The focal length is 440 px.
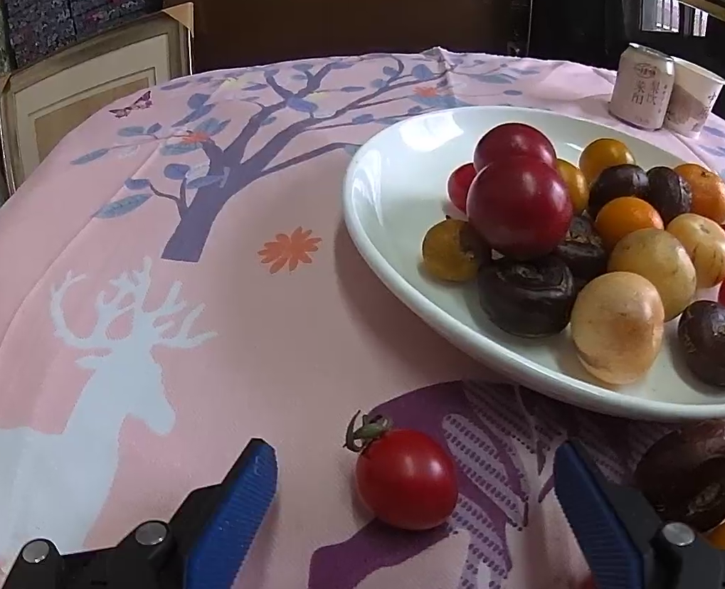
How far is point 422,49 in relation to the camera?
1.023 meters

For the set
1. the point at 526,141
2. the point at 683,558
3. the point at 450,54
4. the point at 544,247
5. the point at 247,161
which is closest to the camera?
the point at 683,558

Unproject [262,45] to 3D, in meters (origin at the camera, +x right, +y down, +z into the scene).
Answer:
(-0.274, -0.645, 0.983)

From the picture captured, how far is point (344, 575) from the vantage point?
0.362ft

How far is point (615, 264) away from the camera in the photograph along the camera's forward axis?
160mm

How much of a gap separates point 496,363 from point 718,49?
1.530 meters

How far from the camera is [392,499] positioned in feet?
0.357

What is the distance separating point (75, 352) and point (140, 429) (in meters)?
0.061

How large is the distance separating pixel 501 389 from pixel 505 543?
0.059 metres

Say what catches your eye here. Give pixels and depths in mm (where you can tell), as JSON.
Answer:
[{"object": "red cherry tomato", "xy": [407, 478], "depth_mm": 110}, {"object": "dark water chestnut", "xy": [691, 476]}, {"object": "pink worktop", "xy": [277, 349], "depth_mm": 175}, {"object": "white oval plate", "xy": [391, 198], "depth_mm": 222}]

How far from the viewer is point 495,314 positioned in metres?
0.156

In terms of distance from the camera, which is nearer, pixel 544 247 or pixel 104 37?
pixel 544 247

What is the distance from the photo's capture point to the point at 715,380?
126mm

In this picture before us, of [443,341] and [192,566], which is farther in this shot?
[443,341]

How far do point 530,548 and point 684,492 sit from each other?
5.1 centimetres

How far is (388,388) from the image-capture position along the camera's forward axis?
0.519ft

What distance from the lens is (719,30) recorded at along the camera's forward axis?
2.728 ft

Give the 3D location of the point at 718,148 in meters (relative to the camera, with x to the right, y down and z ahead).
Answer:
(0.392, -0.180, 0.355)
